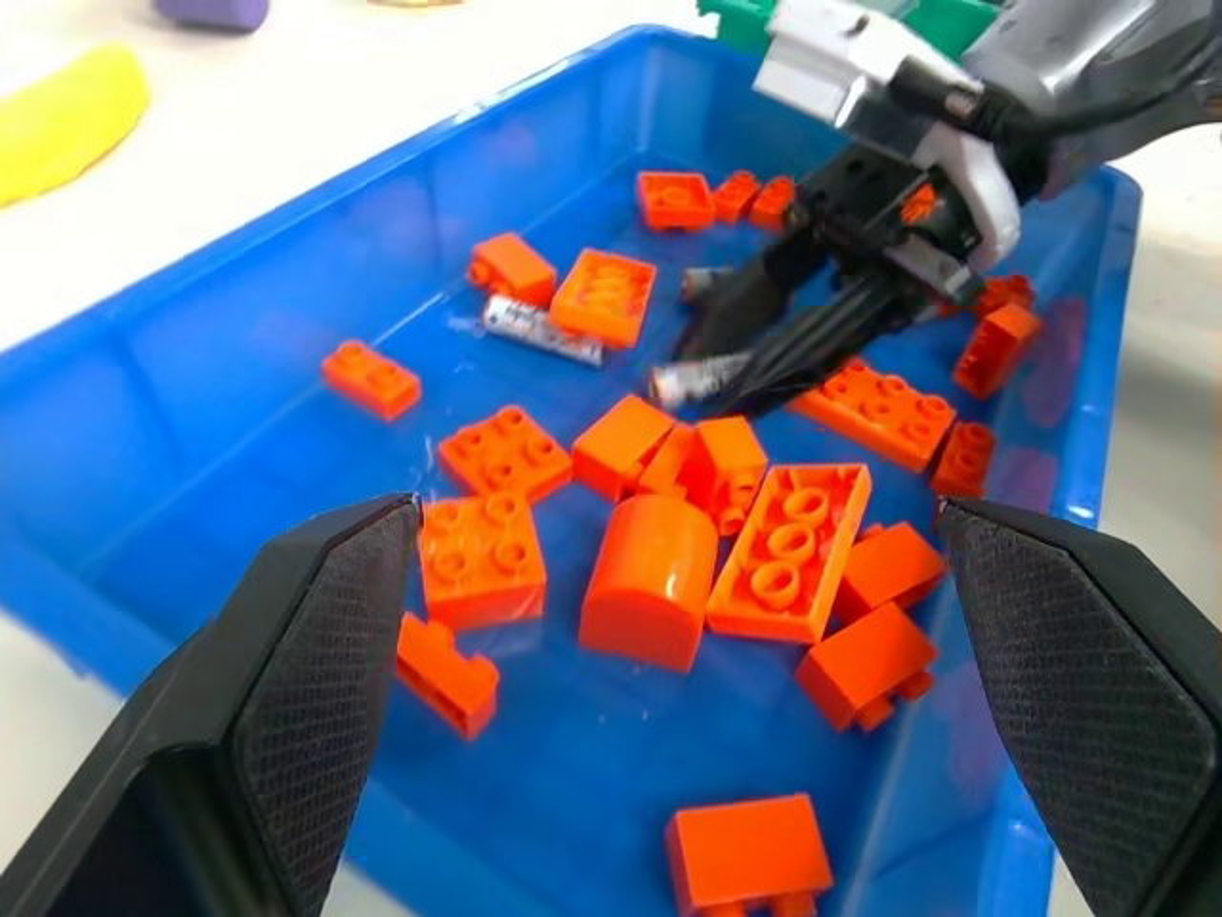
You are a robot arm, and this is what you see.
Question: Does the orange brick at (774, 591) fit in 12 mm of space side to side? (yes/no)
Answer: No.

Question: need distance the orange brick at (774, 591) to the silver battery at (516, 319)
A rough figure will do.
Answer: 136 mm.

Question: Is the orange brick at (774, 591) nearer to the camera than the silver battery at (516, 319), or the other way round?
Answer: The orange brick.

